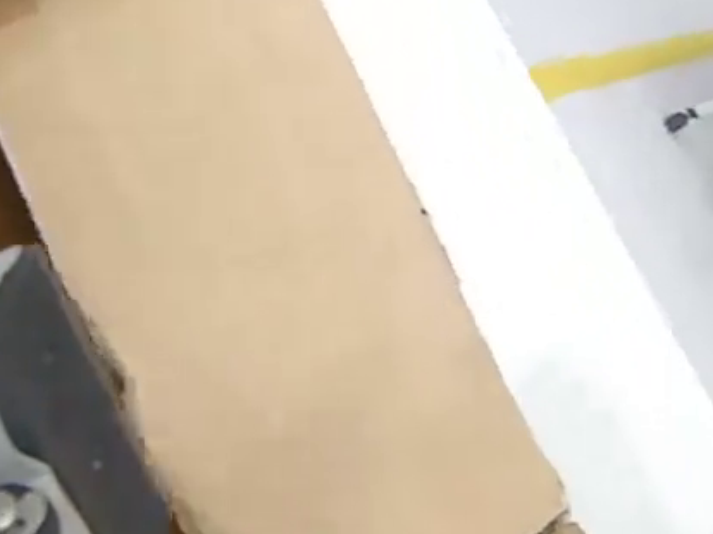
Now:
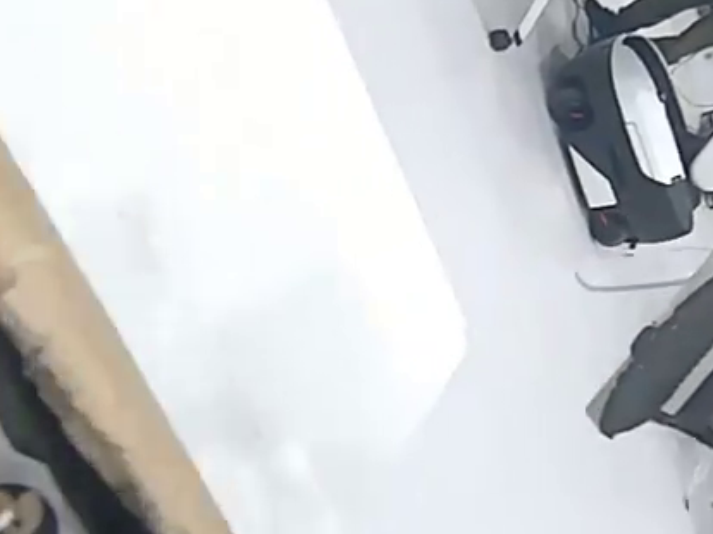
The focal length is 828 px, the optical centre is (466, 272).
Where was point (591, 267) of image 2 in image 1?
out of view
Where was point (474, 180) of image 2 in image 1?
out of view
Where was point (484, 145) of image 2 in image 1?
out of view
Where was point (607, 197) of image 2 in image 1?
out of view
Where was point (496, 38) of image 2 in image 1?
out of view
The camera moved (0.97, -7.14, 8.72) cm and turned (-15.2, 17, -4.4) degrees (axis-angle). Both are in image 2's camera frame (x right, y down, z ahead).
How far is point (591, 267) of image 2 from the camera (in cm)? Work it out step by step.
In image 1: out of view, so can't triangulate
Depth ≈ 288.5 cm
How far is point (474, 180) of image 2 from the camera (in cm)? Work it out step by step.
In image 1: out of view, so can't triangulate
Depth ≈ 228.3 cm
